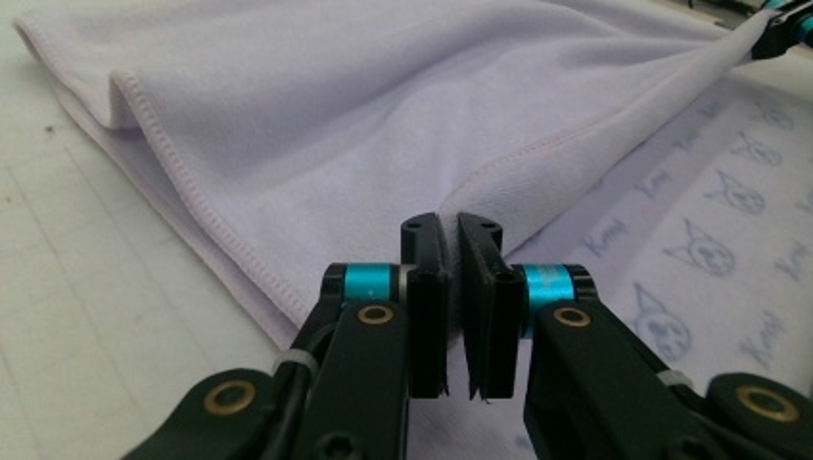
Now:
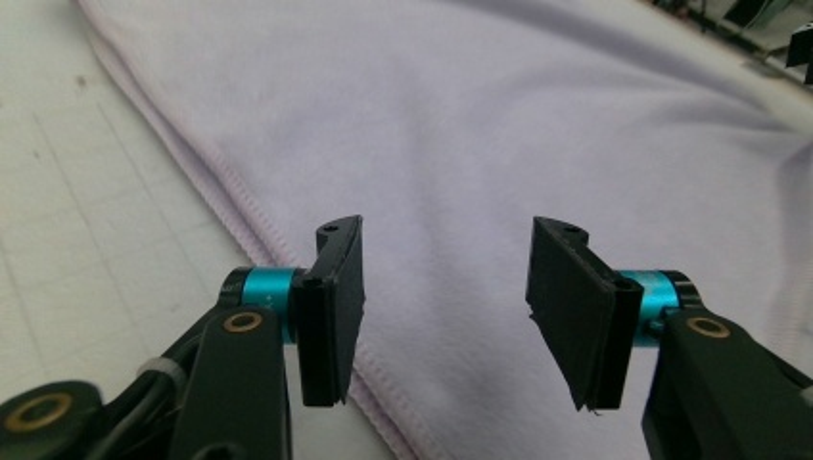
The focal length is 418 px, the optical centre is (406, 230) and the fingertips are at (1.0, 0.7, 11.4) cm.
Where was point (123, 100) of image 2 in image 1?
[88, 141]
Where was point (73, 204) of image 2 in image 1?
[43, 238]
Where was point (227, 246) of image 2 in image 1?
[187, 258]
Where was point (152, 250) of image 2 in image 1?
[116, 270]
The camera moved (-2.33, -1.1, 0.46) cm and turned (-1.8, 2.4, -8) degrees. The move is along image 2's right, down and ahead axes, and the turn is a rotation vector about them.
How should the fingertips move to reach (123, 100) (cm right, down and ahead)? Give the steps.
Same point in image 1: (88, 141)
Lens distortion: small
With the camera's turn undone = (88, 141) rotated by (1.8, -2.4, 8) degrees = (74, 77)
Shift in x = 74 - 123 = -49 px
Pixels from centre = 74 - 406 = -332 px
Depth = (focal length * move right - pixels from centre * move ahead) / shift = (418 * (-2.33) - (-332) * 0.46) / (-49) = (-973.94 - (-152.72)) / (-49) = -821.22 / (-49) = 16.8 cm
Right of the camera = (x - centre x) * depth / focal length = (123 - 406) * 16.8 / 418 = -11.4 cm
Down from the camera = (y - centre y) * depth / focal length = (100 - 230) * 16.8 / 418 = -5.2 cm
Offset = (right, down, depth) - fingertips = (-11.4, -5.2, 16.8) - (1.0, 0.7, 11.4) = (-12.4, -5.9, 5.4) cm
Is that point where the fingertips would close? no
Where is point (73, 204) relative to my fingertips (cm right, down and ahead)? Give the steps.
Same point in image 1: (43, 238)
Lens distortion: small
With the camera's turn undone = (43, 238) rotated by (1.8, -2.4, 8) degrees = (14, 171)
Shift in x = 14 - 73 = -59 px
Pixels from centre = 14 - 406 = -392 px
Depth = (focal length * move right - pixels from centre * move ahead) / shift = (418 * (-2.33) - (-392) * 0.46) / (-59) = (-973.94 - (-180.32)) / (-59) = -793.62 / (-59) = 13.5 cm
Right of the camera: about -10.9 cm
Down from the camera: about -0.9 cm
Offset = (right, down, depth) - fingertips = (-10.9, -0.9, 13.5) - (1.0, 0.7, 11.4) = (-11.9, -1.6, 2.1) cm
Is that point where the fingertips would close? no
